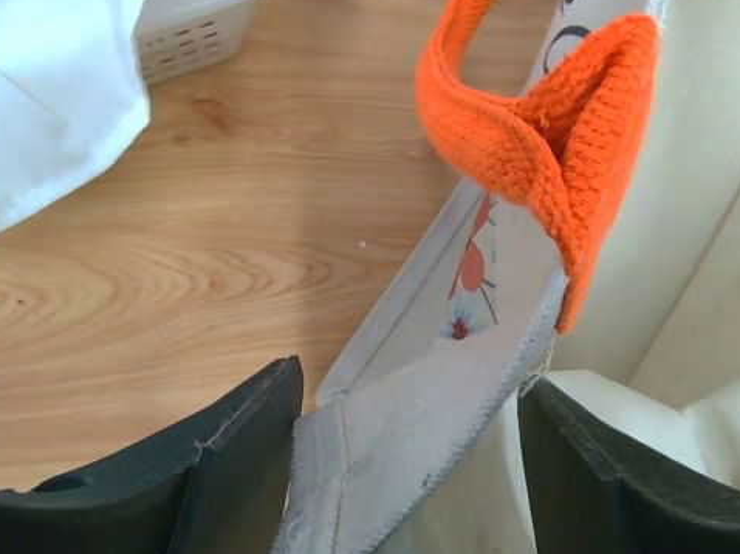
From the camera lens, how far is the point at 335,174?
30.8 centimetres

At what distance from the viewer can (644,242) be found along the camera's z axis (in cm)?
31.0

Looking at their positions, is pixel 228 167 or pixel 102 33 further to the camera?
pixel 228 167

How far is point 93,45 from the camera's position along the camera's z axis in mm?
197

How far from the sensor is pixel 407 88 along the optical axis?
318 millimetres

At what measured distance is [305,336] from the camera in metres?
0.293

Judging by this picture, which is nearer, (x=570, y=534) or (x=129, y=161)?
(x=570, y=534)

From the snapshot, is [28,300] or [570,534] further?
[28,300]

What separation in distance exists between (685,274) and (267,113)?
0.763 feet

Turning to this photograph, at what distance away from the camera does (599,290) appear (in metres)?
0.305

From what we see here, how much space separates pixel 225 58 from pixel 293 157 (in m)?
0.058

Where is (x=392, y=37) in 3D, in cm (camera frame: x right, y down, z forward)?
(1.2, -12.6, 32.3)

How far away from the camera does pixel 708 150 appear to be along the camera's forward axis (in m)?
0.320

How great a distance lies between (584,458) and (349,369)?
7.80 inches

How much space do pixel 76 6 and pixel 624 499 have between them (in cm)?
20.7

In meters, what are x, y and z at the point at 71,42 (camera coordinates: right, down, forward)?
(-0.093, -0.073, 0.197)

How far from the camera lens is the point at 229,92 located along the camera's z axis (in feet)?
1.023

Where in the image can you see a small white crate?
(192, 25)

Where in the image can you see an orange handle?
[558, 116]
